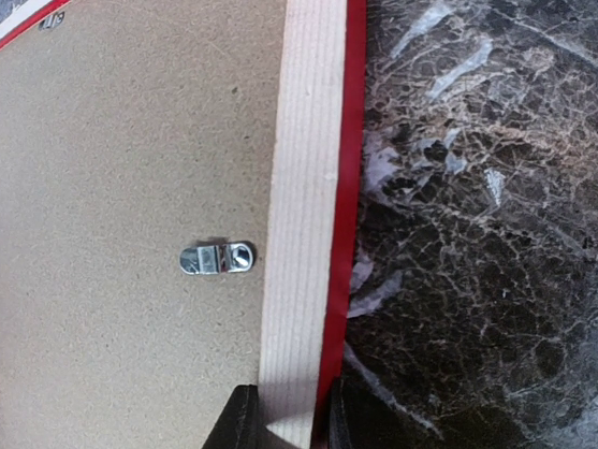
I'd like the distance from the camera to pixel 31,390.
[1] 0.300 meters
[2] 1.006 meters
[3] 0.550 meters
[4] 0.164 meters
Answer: [4] 0.164 meters
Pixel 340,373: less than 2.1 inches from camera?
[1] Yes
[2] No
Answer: [2] No
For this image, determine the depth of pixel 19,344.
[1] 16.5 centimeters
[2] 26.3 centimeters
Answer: [1] 16.5 centimeters
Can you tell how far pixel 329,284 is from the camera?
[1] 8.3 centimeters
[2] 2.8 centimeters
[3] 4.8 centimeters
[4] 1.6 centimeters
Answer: [1] 8.3 centimeters
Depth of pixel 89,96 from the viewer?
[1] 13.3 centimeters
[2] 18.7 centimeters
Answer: [1] 13.3 centimeters
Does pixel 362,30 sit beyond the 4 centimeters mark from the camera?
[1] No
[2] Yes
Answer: [2] Yes
